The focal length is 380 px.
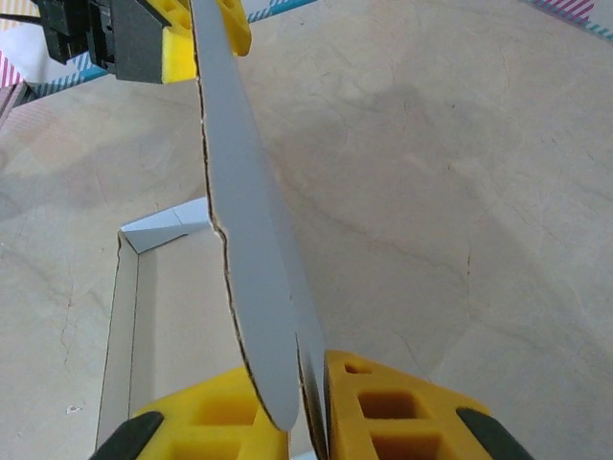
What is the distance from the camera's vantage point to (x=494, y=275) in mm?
244

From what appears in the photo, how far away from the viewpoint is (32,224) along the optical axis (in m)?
0.379

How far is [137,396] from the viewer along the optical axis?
0.793 feet

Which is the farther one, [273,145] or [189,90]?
[189,90]

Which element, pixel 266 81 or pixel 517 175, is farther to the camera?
pixel 266 81

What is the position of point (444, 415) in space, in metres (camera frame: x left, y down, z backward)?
(-0.023, 0.030, -0.061)

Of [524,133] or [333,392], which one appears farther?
[524,133]

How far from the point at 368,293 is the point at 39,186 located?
0.390 meters

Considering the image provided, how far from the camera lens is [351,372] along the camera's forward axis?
3.14 inches

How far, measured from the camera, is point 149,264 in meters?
0.311

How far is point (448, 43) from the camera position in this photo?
43.3 cm

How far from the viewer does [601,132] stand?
0.302 meters

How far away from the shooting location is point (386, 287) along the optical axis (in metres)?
0.254

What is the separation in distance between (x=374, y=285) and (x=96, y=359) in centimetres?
20.4

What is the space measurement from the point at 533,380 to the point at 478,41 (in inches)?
14.85

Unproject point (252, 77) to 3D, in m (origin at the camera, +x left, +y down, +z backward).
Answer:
(0.064, -0.197, -0.479)

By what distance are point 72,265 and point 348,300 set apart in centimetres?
24.6
